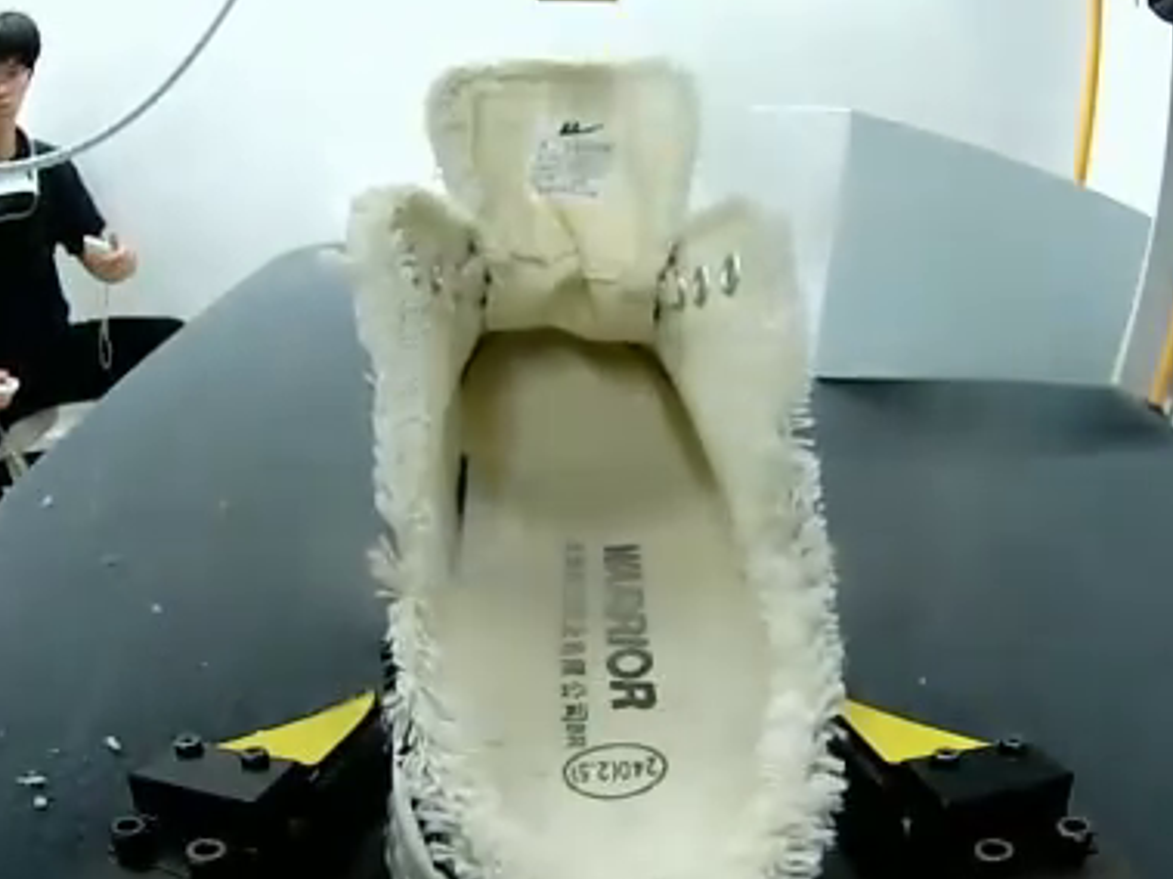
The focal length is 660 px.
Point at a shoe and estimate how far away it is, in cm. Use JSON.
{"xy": [614, 697], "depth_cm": 11.6}
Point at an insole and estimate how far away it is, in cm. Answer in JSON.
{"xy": [598, 626], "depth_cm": 13.1}
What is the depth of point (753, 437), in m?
0.11
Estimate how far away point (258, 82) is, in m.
1.16
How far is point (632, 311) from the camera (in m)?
0.17
